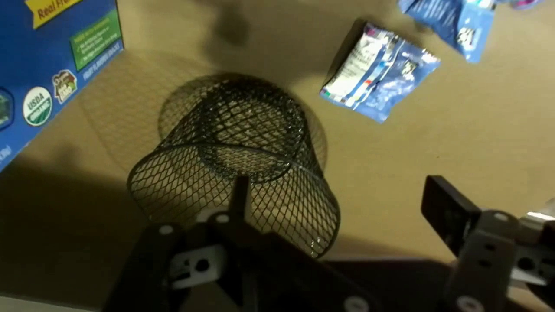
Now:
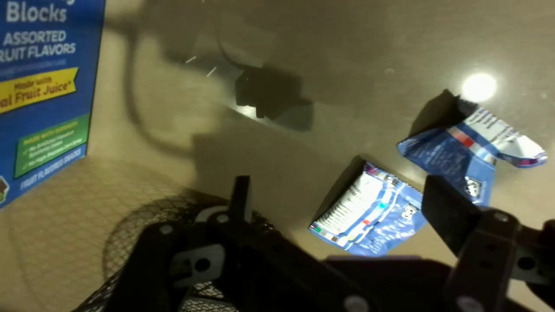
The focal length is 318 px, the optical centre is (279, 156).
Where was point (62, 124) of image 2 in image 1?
[97, 22]
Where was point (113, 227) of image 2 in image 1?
[161, 108]
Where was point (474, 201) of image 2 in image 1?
[465, 50]
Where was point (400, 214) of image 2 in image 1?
[400, 71]
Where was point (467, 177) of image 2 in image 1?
[459, 27]
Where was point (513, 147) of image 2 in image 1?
out of view
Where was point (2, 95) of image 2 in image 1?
[48, 3]
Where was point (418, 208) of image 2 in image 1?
[417, 64]
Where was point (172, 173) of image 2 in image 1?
[196, 56]
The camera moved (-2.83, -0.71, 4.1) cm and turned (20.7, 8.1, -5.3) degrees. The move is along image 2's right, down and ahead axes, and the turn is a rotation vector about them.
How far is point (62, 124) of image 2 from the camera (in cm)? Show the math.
Match in image 1: (97, 22)
Lens distortion: small
With the camera's turn undone = (97, 22) rotated by (-20.7, -8.1, 5.3) degrees = (61, 120)
Shift in y = 120 - 124 = -4 px, too small to triangulate
Depth by eye: about 19.2 cm
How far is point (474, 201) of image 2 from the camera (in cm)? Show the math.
Match in image 1: (465, 50)
Lens distortion: small
With the camera's turn undone = (465, 50) rotated by (-20.7, -8.1, 5.3) degrees = (406, 185)
Shift in x = 406 - 474 = -68 px
Pixels from centre = 406 - 279 = 127 px
Depth = (focal length * move right - pixels from centre * move ahead) / shift = (318 * (-2.83) - 127 * 4.1) / (-68) = (-899.94 - 520.7) / (-68) = -1420.64 / (-68) = 20.9 cm
